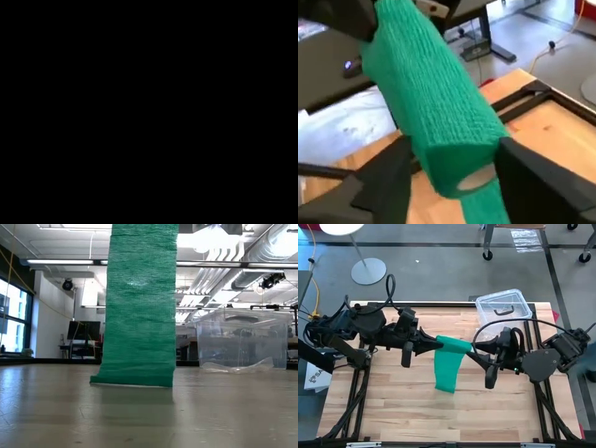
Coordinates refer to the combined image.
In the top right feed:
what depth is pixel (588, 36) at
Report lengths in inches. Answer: Around 99.8 in.
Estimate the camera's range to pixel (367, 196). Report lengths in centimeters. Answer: The camera is 6.3 cm from pixel (367, 196).
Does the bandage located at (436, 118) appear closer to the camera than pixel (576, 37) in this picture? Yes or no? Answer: yes
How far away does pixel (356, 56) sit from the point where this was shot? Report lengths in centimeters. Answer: Roughly 104.0 cm from the viewpoint.
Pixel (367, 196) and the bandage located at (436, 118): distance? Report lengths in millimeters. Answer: Looks like 54 mm.
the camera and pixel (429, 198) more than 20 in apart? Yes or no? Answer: yes
